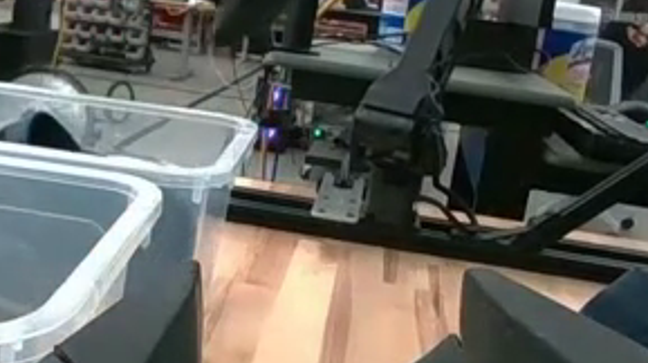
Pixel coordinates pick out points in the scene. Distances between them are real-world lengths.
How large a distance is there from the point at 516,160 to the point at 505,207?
2.53 inches

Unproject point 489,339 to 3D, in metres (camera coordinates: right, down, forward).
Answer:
(0.021, 0.021, 0.097)

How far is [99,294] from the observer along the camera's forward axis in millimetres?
256

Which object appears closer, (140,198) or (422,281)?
(140,198)

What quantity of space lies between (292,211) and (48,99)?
0.889 feet

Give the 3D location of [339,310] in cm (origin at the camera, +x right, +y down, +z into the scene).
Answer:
(1.1, 10.0, 56.6)

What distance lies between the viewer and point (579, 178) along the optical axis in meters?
0.935

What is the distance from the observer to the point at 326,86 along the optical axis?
925 millimetres

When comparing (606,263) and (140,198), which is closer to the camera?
(140,198)

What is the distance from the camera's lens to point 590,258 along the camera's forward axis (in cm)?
70.4

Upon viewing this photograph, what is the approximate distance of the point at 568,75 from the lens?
4.011 feet

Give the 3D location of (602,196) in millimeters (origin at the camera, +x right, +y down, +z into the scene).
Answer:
(261, 14, 703)

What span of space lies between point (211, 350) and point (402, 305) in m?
0.174

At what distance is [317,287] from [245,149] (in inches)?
6.75

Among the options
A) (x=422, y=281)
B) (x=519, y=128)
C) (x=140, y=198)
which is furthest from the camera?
(x=519, y=128)

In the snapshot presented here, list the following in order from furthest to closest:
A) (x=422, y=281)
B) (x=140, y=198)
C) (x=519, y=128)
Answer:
(x=519, y=128)
(x=422, y=281)
(x=140, y=198)

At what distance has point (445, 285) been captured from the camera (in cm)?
63.9

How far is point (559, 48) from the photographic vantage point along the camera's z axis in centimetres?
121.8

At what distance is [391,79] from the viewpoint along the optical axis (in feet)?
2.199

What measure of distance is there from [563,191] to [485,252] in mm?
290

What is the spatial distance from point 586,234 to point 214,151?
1.367 ft

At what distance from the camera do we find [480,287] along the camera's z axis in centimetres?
10.1
